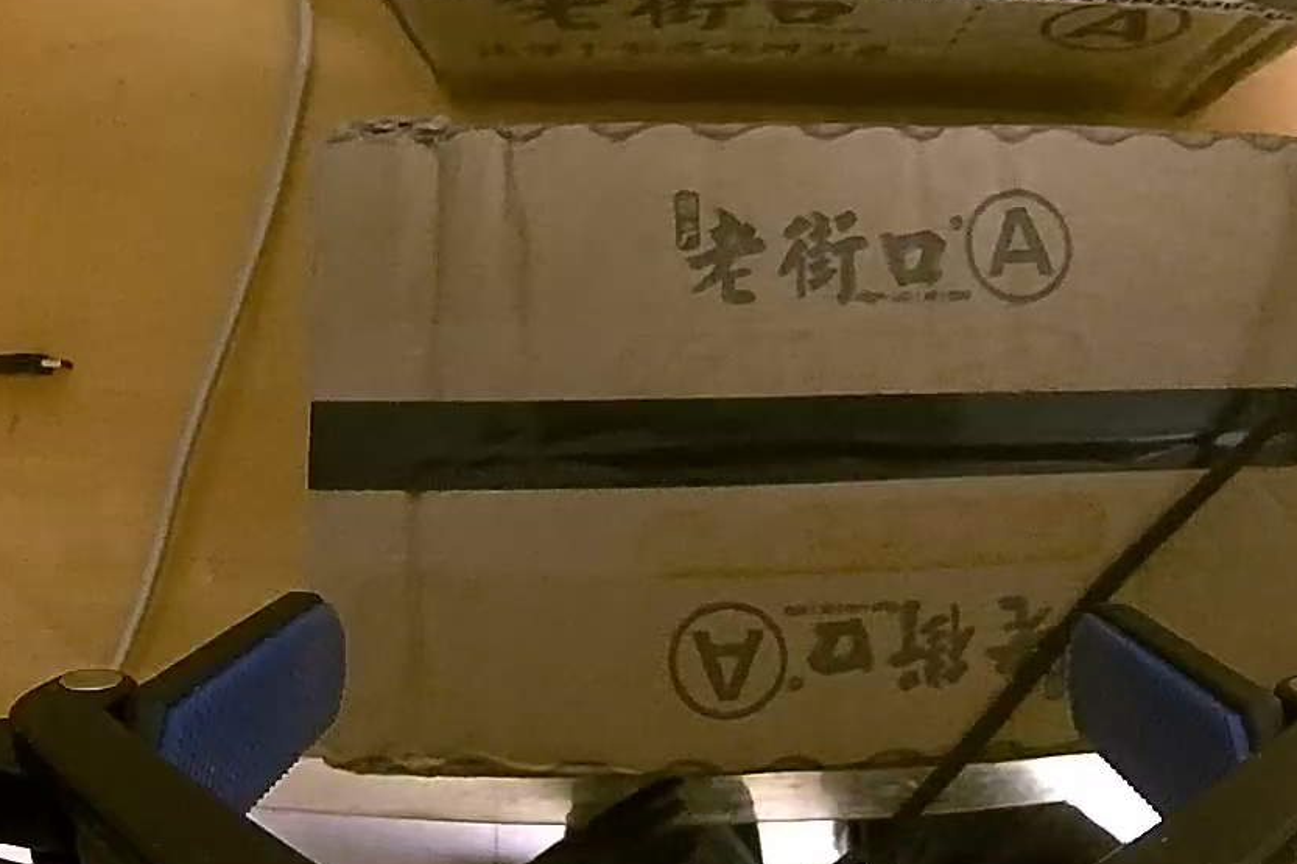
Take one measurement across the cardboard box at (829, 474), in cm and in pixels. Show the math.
Real span: about 12.3 cm
Opposite edges: (827, 765), (832, 129)
Span in pixels = sqrt((832 - 827)^2 + (765 - 129)^2) = 636 px
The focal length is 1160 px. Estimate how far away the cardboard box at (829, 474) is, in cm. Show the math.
Distance = focal length * real span / span in pixels = 1160 * 12.3 / 636 = 22.4 cm
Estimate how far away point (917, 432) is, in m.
0.218
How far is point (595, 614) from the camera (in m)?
0.211
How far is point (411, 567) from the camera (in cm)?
21.1
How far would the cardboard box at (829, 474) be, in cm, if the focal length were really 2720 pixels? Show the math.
Distance = focal length * real span / span in pixels = 2720 * 12.3 / 636 = 52.6 cm
